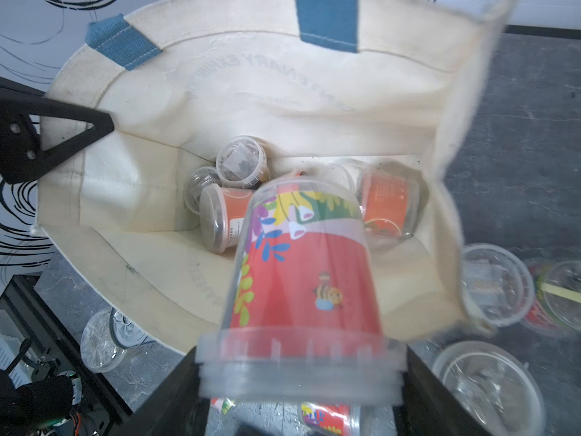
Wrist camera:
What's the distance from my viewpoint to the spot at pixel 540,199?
Along the camera's viewing axis, the spot at pixel 540,199 is 272 millimetres out.
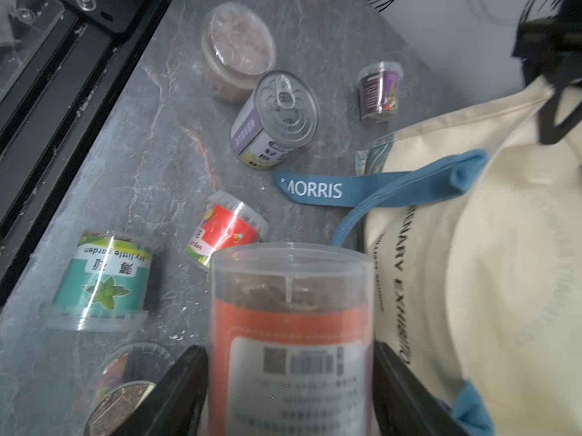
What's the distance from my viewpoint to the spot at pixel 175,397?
Along the camera's viewing axis, the spot at pixel 175,397 is 67 millimetres out.
